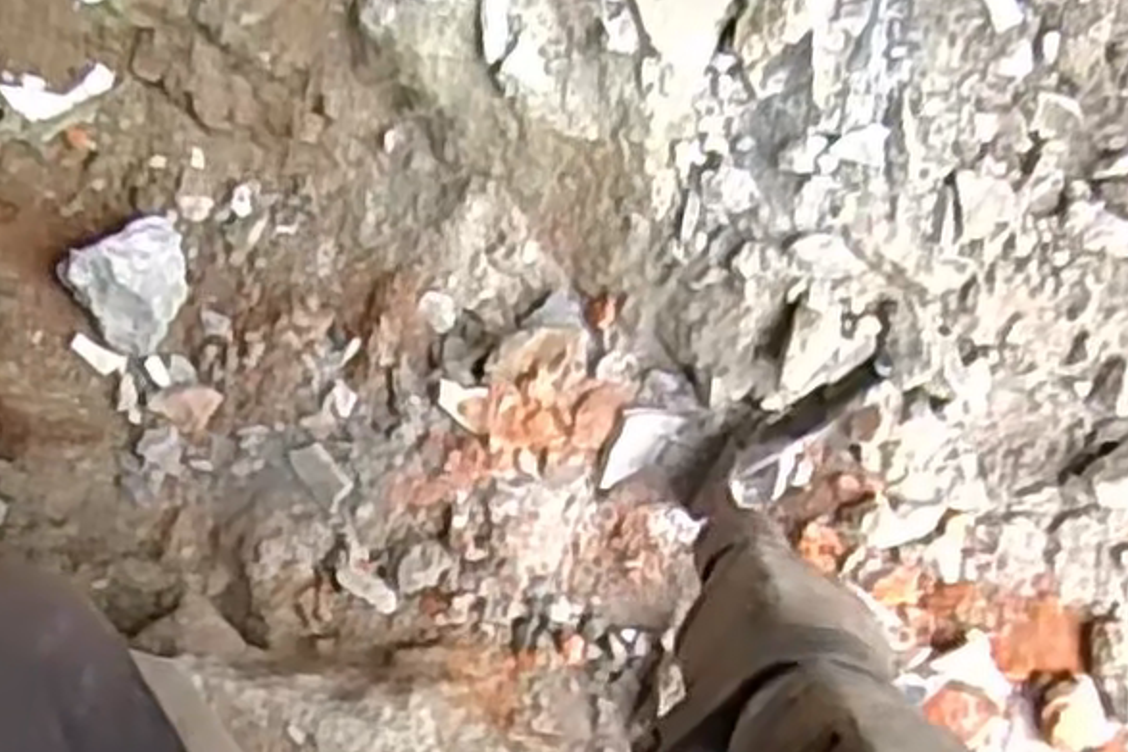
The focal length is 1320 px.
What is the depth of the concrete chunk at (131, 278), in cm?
75.5
